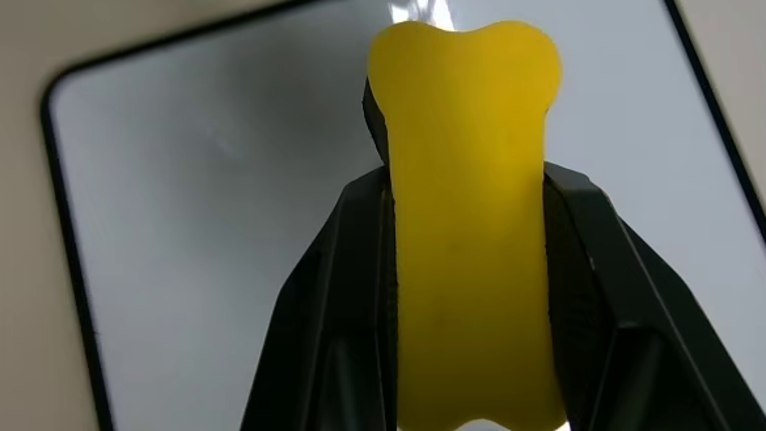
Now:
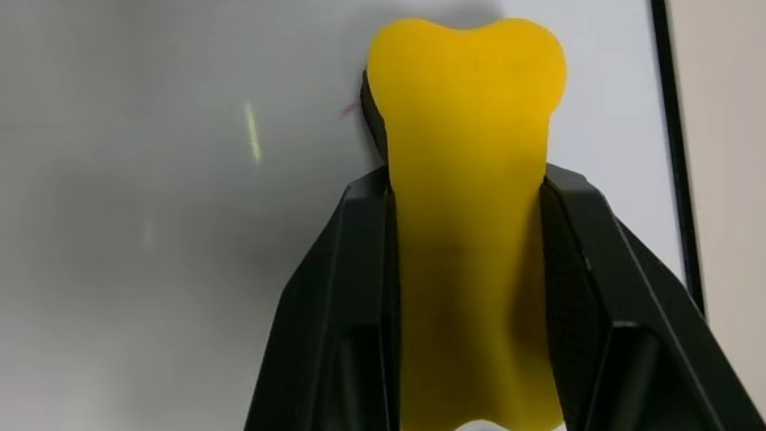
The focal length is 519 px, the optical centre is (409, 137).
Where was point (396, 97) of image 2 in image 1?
moved
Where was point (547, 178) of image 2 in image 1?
on the gripper
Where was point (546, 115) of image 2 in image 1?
moved
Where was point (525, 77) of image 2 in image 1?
moved
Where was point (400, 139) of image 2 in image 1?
moved
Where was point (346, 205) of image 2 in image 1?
on the gripper
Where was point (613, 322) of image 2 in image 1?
on the gripper
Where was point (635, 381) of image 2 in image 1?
on the gripper
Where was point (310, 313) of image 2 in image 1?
on the gripper
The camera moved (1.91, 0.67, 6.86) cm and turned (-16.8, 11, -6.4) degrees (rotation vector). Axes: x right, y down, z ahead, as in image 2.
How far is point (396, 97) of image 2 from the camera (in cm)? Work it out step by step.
Match in image 1: it moved, so can't triangulate
Depth ≈ 8.3 cm
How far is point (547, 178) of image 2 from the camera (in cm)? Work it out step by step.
Match in image 1: it moves with the camera, so can't triangulate
Depth ≈ 8.5 cm
